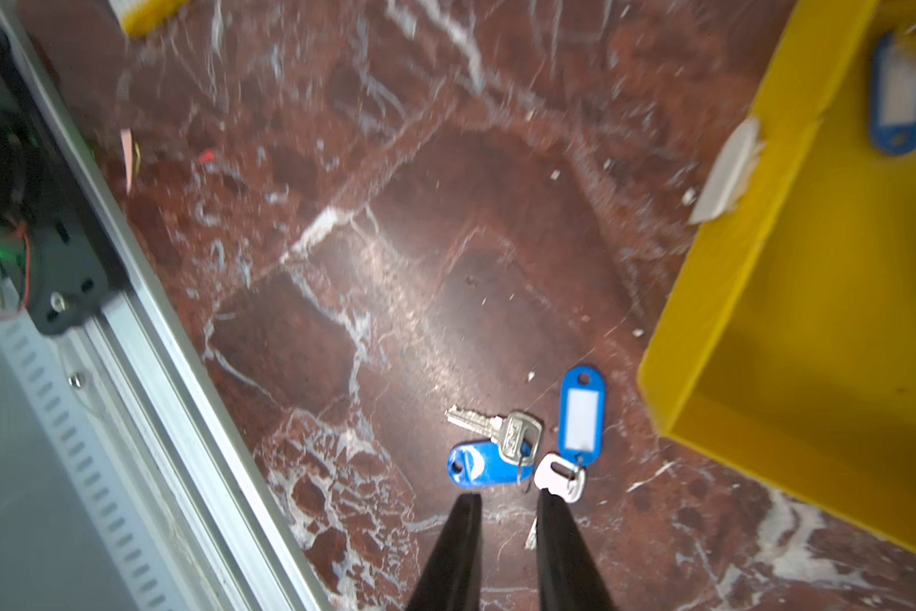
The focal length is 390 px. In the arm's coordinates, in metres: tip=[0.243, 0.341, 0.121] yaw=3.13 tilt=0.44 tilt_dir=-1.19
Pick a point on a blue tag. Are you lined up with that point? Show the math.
Blue tag: at (582, 386)
Spot straight below the gripper: (546, 380)
Error right in the image ≈ 0.018 m
Error up in the image ≈ -0.001 m
Image right, in the arm's axes = (cos(yaw), sin(yaw)) = (cos(3.13), sin(3.13)) = (-1.000, 0.012)
Image up, in the arm's axes = (-sin(yaw), cos(yaw)) = (-0.012, -1.000)
Move = error right × image right + error up × image up = 0.018 × (-1.000, 0.012) + (-0.001) × (-0.012, -1.000) = (-0.018, 0.001) m
New position = tip + move = (0.243, 0.341) + (-0.018, 0.001) = (0.225, 0.342) m
Length of the move = √((-0.018)² + 0.001²) = 0.018 m
Lined up (within 0.02 m)? 0.018 < 0.02, so yes
